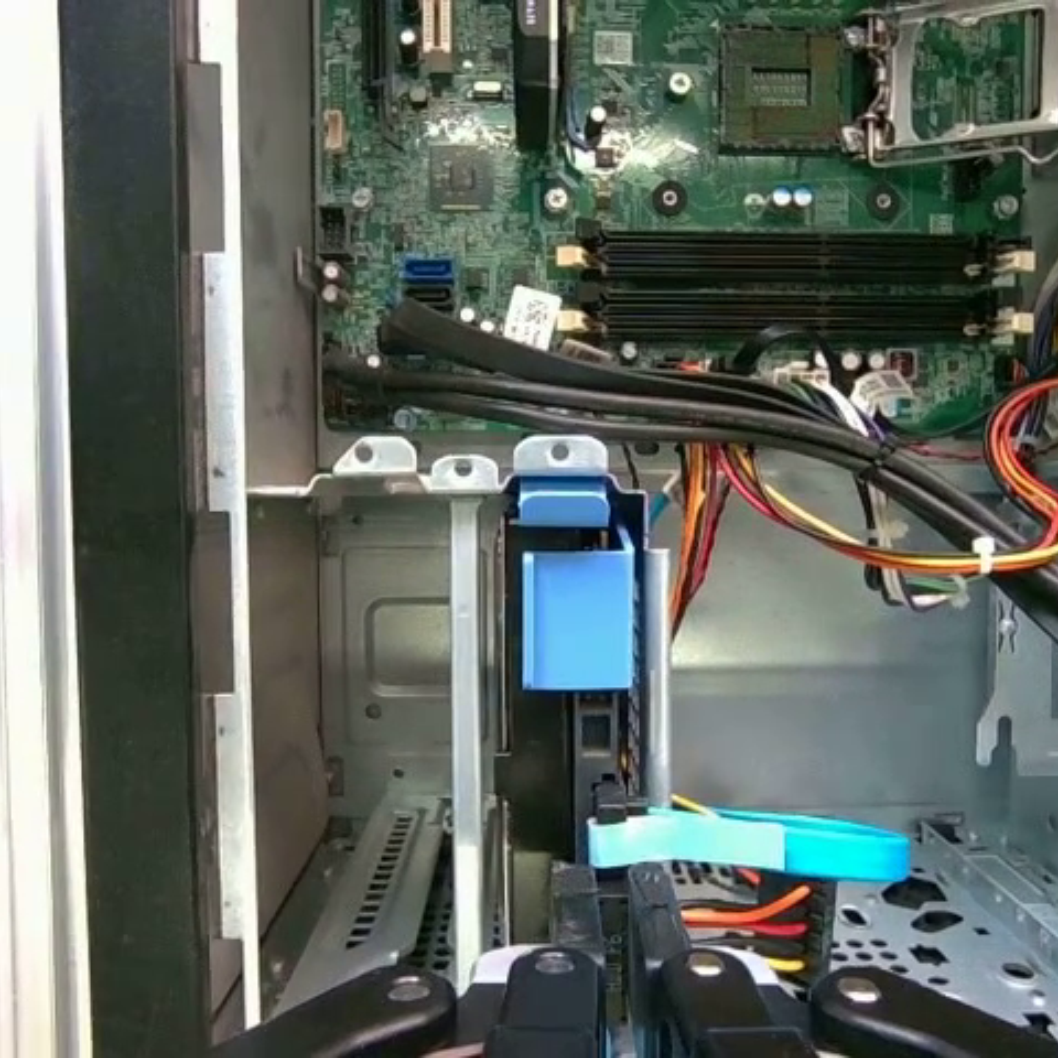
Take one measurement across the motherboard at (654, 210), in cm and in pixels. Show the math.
Real size ≈ 24.3 cm
Endpoints: (319, 204), (1020, 217)
Size in the image = sqrt((1020 - 319)^2 + (217 - 204)^2) = 701 px
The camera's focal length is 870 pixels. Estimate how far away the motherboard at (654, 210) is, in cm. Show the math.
Depth = focal length * real size / size in the image = 870 * 24.3 / 701 = 30.2 cm
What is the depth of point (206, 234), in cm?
14.8
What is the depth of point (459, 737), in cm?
16.8
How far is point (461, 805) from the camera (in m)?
0.169
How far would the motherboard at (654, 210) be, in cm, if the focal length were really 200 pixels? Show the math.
Depth = focal length * real size / size in the image = 200 * 24.3 / 701 = 6.9 cm
